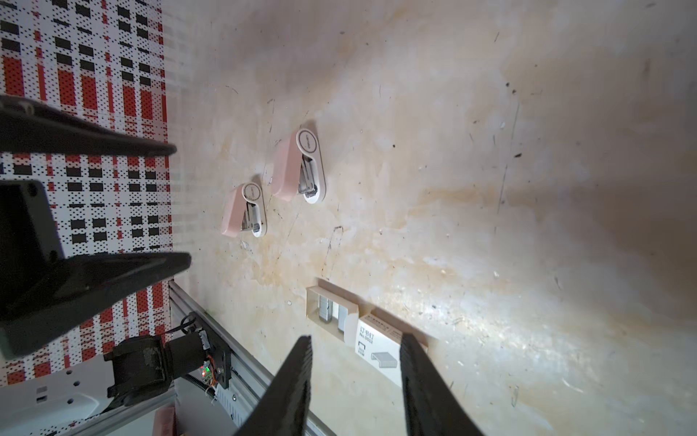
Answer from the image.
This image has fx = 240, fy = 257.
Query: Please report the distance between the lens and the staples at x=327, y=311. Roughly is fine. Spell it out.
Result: Twenty-four centimetres.
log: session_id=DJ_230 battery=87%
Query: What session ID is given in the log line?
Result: The session ID is DJ_230.
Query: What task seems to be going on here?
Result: Handling small stationery items
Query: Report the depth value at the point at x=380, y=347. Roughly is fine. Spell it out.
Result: Nineteen centimetres.
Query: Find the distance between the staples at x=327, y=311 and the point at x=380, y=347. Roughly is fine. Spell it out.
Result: Seven centimetres.
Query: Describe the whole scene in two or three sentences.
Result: Two small pink and white staplers and a small open box with grey metal pieces inside lie on a worn, stained beige tabletop. Dark gripper fingers reach in from the left and from the bottom edge. A red, black and white checked surface and some robot hardware can be seen along the left side.
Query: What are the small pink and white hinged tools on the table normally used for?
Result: They are normally used to fasten sheets of paper together.
